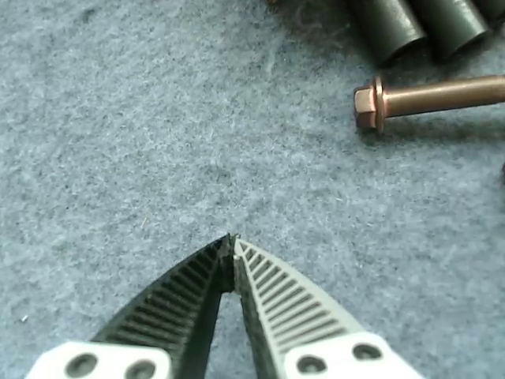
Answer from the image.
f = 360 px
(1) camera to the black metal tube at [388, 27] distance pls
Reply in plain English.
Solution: The black metal tube at [388, 27] appears at a camera distance of 12.5 centimetres.
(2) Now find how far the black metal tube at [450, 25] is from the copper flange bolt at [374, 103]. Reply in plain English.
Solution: The copper flange bolt at [374, 103] and the black metal tube at [450, 25] are 3.6 centimetres apart.
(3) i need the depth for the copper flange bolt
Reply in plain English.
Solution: The image puts the copper flange bolt at a depth of 12.3 centimetres.
